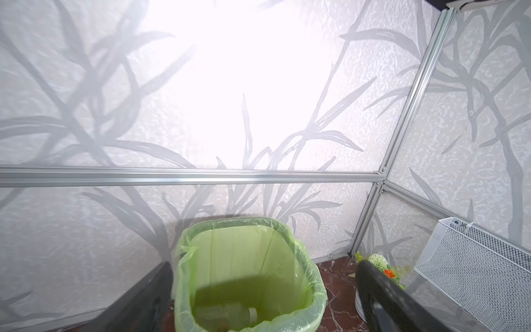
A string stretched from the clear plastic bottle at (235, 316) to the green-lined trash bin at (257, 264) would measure 5.3 inches.
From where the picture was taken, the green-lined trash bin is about 20.8 inches away.
